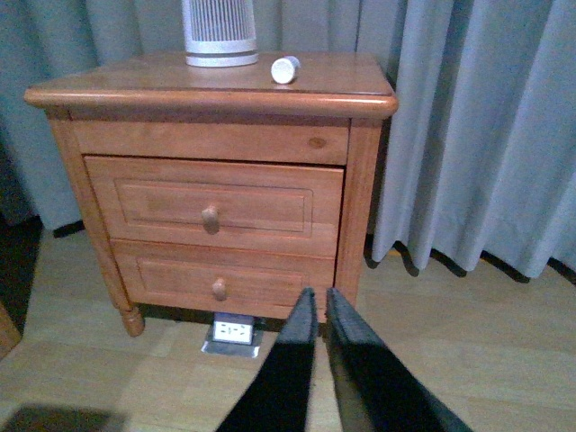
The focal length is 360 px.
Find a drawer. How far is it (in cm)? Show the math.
Location: (279, 209)
Endpoints: (98, 199), (338, 213)
Apparent size = √((338 - 98)² + (213 - 199)²) = 240 px
Physical size ≈ 37.9 cm
Depth = focal length · physical size / apparent size = 360 · 37.9 / 240 = 56.9 cm
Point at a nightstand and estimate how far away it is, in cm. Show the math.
Location: (220, 180)
Endpoints: (77, 199), (372, 176)
Apparent size = √((372 - 77)² + (199 - 176)²) = 296 px
Physical size ≈ 45.9 cm
Depth = focal length · physical size / apparent size = 360 · 45.9 / 296 = 55.8 cm
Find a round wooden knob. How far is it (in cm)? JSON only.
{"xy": [211, 220], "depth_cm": 54.5}
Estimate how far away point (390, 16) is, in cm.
68.6
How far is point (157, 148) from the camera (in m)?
0.504
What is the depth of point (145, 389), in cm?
65.3
